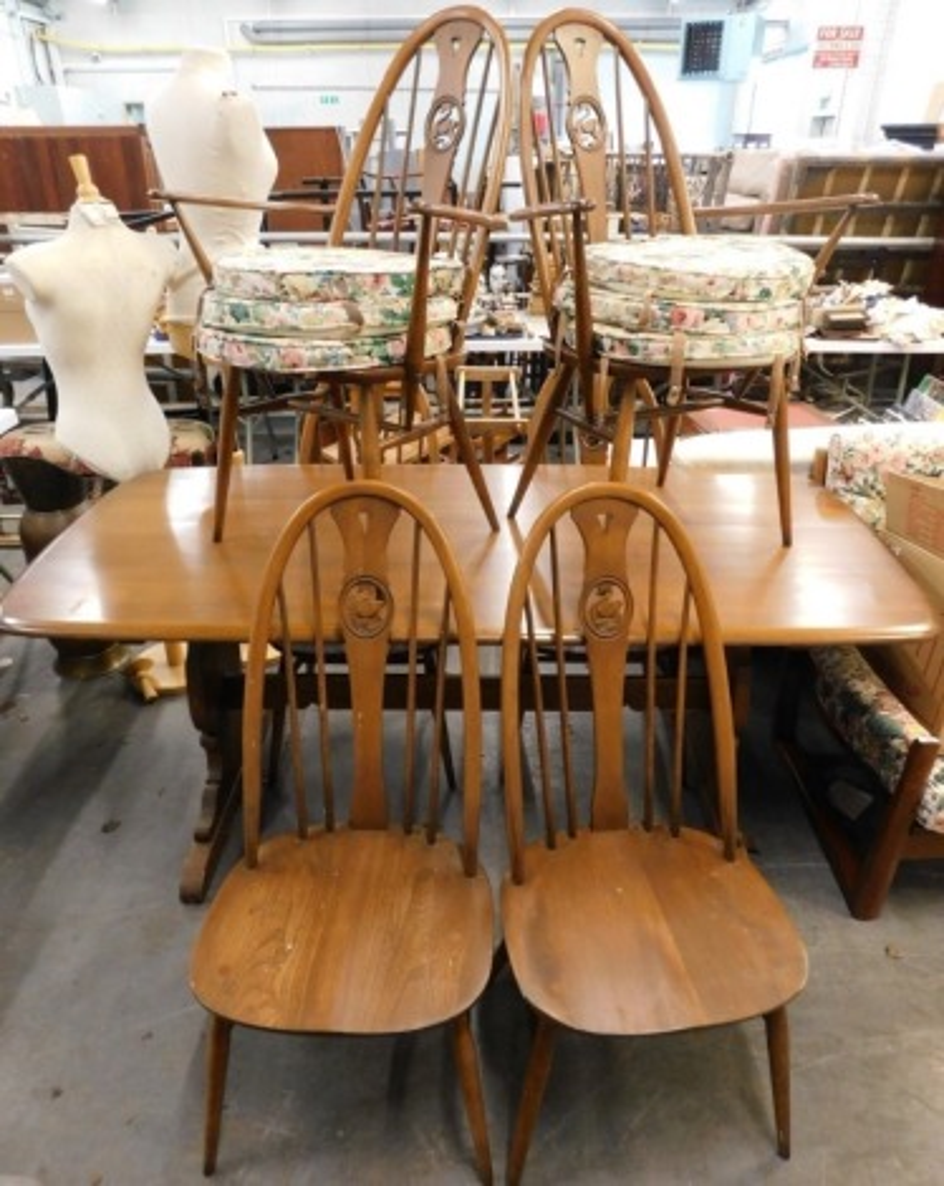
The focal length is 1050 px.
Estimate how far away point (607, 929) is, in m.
1.474
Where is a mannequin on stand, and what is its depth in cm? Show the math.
Position in the image: (99, 331)
Endpoints: (76, 157), (119, 480)
Span in pixels = √((119 − 76)² + (480 − 157)²) = 326 px
Physical span ≈ 69.9 cm
Distance from the camera = focal length × physical span / span in pixels = 1050 × 69.9 / 326 = 225.1 cm
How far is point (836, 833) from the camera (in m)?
2.042
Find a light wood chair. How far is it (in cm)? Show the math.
Position in the image: (354, 798)
Endpoints: (369, 485), (395, 1172)
Span in pixels = √((395 − 369)² + (1172 − 485)²) = 687 px
Physical span ≈ 103.2 cm
Distance from the camera = focal length × physical span / span in pixels = 1050 × 103.2 / 687 = 157.7 cm
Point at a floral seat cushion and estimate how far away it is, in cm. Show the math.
Position in the image: (324, 309)
Endpoints: (200, 316), (458, 299)
Span in pixels = √((458 − 200)² + (316 − 299)²) = 259 px
Physical span ≈ 40.9 cm
Distance from the camera = focal length × physical span / span in pixels = 1050 × 40.9 / 259 = 165.8 cm
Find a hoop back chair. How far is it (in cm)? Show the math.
Position in the image: (624, 801)
Endpoints: (594, 483), (781, 1154)
Span in pixels = √((781 − 594)² + (1154 − 483)²) = 697 px
Physical span ≈ 104.8 cm
Distance from the camera = focal length × physical span / span in pixels = 1050 × 104.8 / 697 = 157.9 cm
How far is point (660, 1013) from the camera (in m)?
1.361
